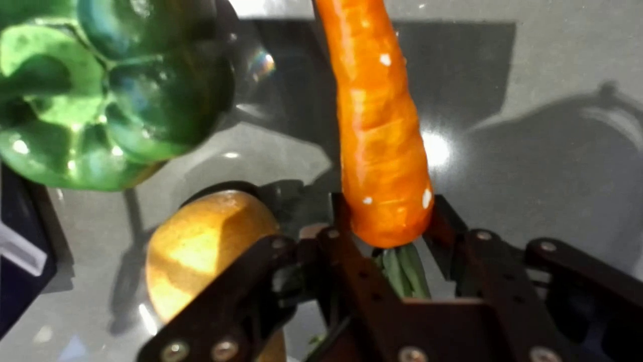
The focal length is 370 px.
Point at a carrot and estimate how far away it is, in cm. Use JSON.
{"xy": [384, 136], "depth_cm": 14.1}
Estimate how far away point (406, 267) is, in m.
0.165
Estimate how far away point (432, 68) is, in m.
0.191
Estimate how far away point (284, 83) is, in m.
0.185
